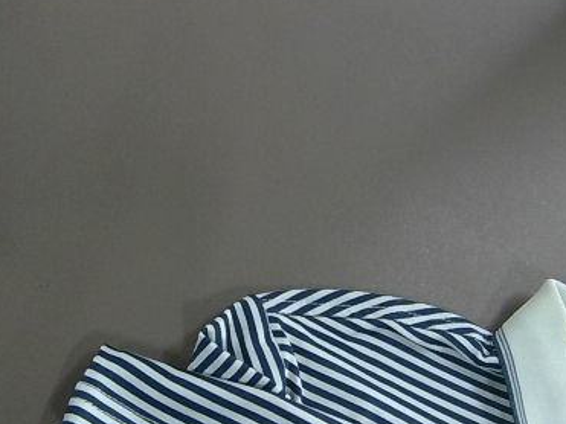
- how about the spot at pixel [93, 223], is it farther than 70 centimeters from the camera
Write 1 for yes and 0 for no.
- 0
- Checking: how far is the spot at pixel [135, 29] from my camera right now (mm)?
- It's 343 millimeters away.
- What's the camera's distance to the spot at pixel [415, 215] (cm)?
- The spot at pixel [415, 215] sits about 35.1 centimeters away.
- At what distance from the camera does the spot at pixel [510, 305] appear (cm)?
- I'd say 35.1 centimeters.
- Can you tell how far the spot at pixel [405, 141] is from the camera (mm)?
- That's 364 millimeters.
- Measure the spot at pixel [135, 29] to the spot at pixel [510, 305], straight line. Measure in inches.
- 8.9 inches
